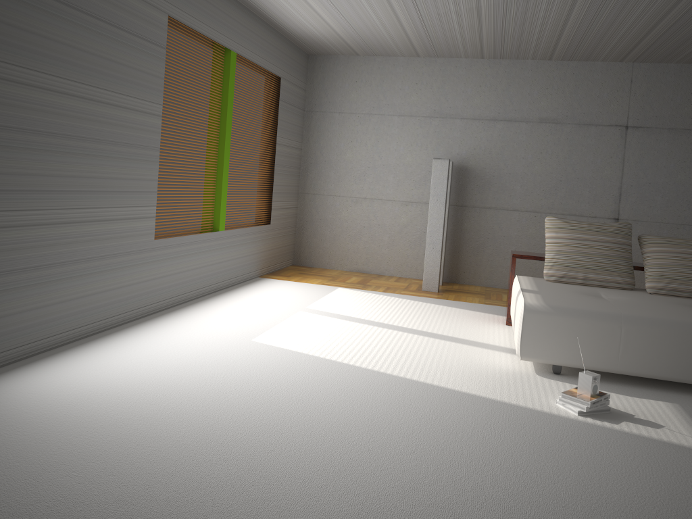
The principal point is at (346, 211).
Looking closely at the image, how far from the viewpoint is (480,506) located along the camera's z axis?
2461mm

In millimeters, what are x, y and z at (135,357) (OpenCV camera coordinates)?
(-1427, 986, 4050)

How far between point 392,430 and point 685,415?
6.47ft

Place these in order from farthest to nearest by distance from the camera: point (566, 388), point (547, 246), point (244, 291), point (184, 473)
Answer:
point (244, 291)
point (547, 246)
point (566, 388)
point (184, 473)

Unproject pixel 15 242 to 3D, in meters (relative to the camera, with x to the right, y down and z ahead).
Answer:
(-2.03, 0.19, 3.67)

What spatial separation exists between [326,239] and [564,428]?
18.8 ft

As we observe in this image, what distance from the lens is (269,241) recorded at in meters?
7.92

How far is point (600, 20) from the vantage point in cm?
611

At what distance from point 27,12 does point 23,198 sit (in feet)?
3.70

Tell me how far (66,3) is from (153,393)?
2.56 metres

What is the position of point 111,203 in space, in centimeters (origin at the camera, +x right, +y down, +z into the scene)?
(-179, -6, 457)

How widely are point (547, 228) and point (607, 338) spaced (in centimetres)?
176

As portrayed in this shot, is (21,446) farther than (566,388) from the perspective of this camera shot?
No

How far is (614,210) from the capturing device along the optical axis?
25.9ft

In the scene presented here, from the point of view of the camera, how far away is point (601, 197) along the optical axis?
7.93 meters

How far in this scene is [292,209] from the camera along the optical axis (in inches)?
343

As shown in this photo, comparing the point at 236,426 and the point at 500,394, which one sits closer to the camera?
the point at 236,426

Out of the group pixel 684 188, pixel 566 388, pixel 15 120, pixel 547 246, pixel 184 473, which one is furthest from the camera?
pixel 684 188

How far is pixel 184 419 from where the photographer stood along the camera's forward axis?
3098mm

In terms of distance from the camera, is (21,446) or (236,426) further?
(236,426)

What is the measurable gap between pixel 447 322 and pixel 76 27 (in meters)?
4.11

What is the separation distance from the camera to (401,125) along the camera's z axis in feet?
28.0

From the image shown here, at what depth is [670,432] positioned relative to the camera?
3.43 m
